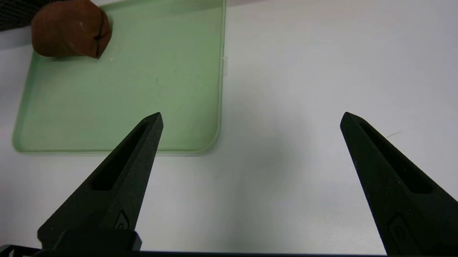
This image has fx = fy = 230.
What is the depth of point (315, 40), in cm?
30.1
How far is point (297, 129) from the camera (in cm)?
28.0
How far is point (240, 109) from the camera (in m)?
0.31
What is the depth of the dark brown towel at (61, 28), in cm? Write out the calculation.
True span ≈ 12.5 cm
Opposite edges: (31, 28), (110, 28)
Span in the image = 110 - 31 = 79 px
Distance = focal length × true span / span in the image = 230 × 12.5 / 79 = 36.4 cm
